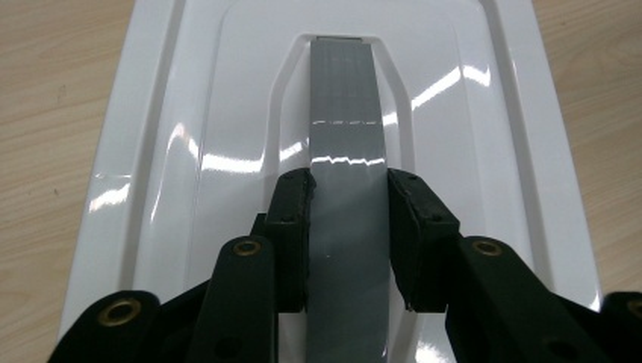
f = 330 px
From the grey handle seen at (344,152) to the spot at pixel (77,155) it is 9.8 in.
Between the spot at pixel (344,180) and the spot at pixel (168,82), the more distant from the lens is the spot at pixel (168,82).
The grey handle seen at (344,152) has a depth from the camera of 3.8 in.
